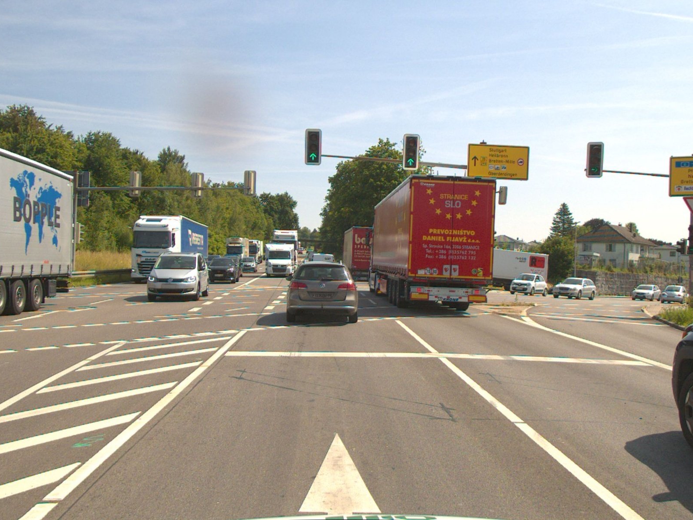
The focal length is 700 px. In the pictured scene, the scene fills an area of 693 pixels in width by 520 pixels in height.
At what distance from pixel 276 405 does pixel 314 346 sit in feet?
16.8

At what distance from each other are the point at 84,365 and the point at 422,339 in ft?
21.1

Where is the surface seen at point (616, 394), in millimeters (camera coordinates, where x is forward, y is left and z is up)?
(8454, -3261, -1552)

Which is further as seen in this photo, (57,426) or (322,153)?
(322,153)

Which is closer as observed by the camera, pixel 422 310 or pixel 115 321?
pixel 115 321

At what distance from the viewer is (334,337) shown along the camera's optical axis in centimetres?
1389

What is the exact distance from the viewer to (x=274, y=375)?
9.26 metres

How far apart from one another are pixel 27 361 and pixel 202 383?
138 inches

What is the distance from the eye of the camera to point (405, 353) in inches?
461

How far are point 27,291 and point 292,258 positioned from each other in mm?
37457

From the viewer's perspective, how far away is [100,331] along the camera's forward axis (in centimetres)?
1476

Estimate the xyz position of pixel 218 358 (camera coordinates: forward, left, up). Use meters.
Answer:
(10.89, 1.99, -1.46)

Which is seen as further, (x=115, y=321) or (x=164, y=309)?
(x=164, y=309)

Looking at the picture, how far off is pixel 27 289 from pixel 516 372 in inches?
575

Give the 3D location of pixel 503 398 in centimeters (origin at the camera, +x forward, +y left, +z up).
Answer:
(805, -181, -152)

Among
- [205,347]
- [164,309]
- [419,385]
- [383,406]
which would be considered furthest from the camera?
[164,309]

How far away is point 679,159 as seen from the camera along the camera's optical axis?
91.0ft

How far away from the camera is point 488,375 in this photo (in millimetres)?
9579

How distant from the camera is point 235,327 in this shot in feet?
51.5

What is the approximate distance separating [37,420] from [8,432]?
0.47 meters

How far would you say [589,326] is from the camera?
19047 mm

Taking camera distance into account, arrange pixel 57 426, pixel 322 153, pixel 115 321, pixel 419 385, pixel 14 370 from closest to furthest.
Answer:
pixel 57 426 < pixel 419 385 < pixel 14 370 < pixel 115 321 < pixel 322 153

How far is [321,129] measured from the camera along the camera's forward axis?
27.9 m
